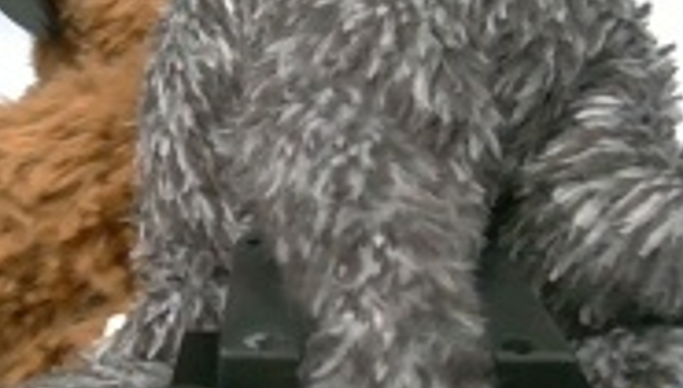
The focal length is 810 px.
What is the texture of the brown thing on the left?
Soft and furry
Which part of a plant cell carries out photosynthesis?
The chloroplast
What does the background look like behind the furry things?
It is plain and white where it shows at the edges.
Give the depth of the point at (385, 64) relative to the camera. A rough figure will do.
4 in.
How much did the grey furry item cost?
Can't tell from the photo
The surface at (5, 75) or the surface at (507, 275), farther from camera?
The surface at (5, 75).
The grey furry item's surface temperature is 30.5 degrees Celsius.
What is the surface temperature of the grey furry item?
30.5 degrees Celsius
